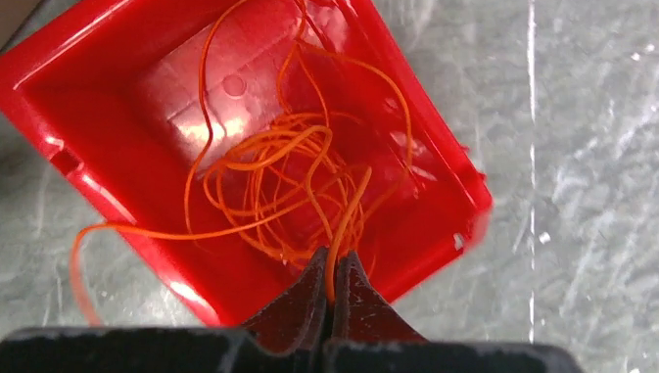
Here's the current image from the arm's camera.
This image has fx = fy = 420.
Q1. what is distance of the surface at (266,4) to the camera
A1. 21.4 cm

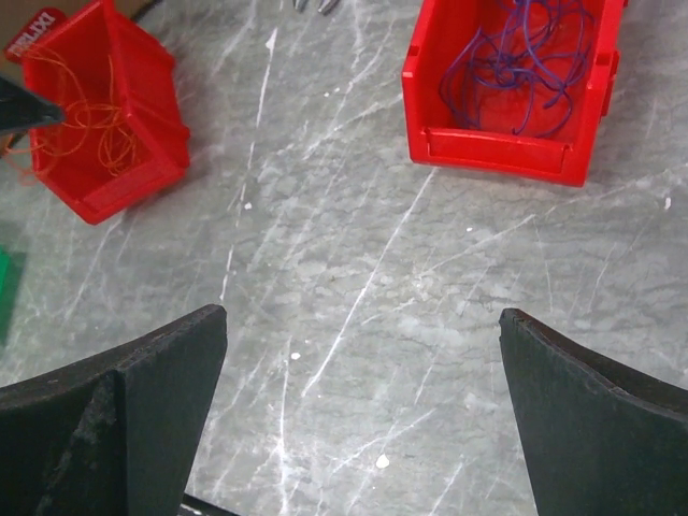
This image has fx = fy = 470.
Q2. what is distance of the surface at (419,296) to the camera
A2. 34.8 cm

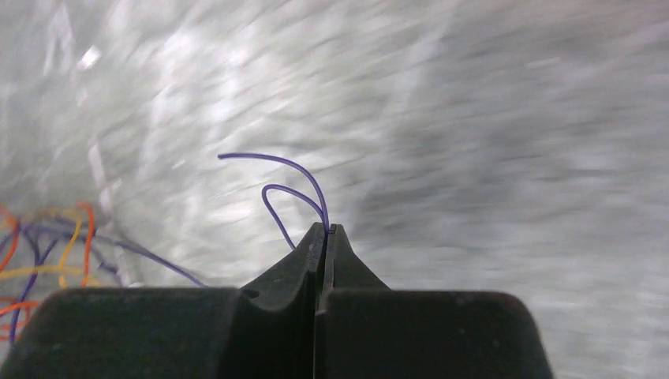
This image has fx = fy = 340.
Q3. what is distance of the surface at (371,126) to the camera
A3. 15.9 cm

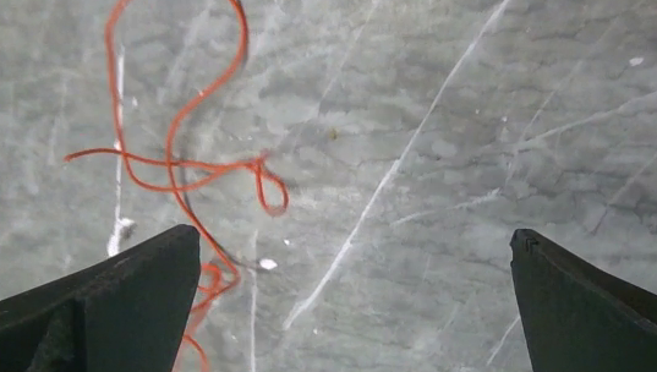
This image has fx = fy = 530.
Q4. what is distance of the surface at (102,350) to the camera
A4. 10.0 cm

